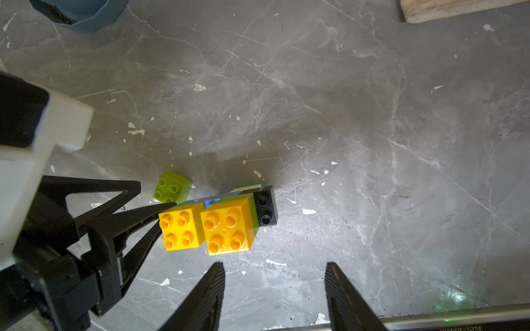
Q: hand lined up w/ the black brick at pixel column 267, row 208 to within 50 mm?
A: Yes.
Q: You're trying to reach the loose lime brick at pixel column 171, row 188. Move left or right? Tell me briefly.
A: My answer: left.
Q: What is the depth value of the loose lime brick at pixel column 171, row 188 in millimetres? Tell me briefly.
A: The depth is 218 mm.
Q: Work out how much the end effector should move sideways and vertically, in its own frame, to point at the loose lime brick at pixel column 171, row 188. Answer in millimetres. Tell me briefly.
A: Go 119 mm to the left and 31 mm down.
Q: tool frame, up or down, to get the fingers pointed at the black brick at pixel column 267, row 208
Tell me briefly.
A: Shift down.
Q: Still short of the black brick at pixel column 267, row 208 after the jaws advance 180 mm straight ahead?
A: No.
